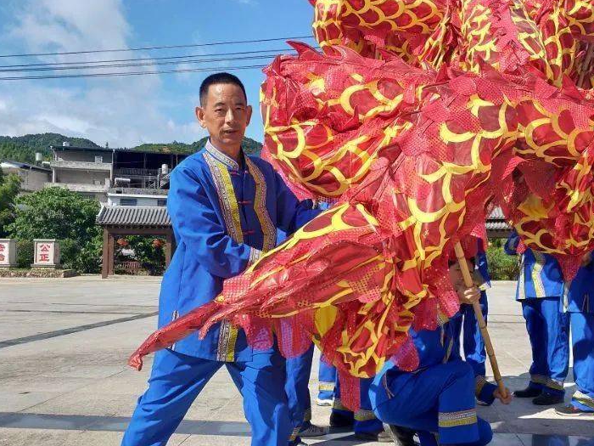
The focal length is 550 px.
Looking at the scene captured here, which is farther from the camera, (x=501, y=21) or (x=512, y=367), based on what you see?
(x=512, y=367)

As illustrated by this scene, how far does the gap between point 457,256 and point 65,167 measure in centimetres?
4924

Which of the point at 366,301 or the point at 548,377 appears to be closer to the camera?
the point at 366,301

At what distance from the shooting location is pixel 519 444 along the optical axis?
9.43 ft

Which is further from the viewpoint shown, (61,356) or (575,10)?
(61,356)

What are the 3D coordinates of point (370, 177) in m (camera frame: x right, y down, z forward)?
(0.23, -0.14, 1.74)

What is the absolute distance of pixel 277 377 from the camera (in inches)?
81.4

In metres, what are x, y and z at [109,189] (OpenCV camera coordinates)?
(-14.02, -2.52, 42.43)

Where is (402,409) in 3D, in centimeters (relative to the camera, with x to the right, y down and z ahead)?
(49, 87, 252)

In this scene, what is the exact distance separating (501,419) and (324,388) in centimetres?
117

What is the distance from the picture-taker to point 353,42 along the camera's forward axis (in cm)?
275

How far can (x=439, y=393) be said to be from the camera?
8.04 ft

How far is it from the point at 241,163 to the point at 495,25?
4.09 ft

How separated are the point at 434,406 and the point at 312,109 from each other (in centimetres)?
151

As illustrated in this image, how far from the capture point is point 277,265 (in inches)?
66.8

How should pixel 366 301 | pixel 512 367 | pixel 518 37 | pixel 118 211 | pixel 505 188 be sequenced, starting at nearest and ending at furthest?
pixel 366 301 → pixel 505 188 → pixel 518 37 → pixel 512 367 → pixel 118 211

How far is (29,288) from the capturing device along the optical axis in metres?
16.0

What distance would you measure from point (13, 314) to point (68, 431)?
7.01 metres

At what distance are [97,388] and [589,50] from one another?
388cm

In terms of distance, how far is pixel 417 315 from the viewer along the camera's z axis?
1.83m

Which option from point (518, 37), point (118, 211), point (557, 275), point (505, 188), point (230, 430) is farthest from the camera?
point (118, 211)

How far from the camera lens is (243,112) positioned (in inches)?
90.4

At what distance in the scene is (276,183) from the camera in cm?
243
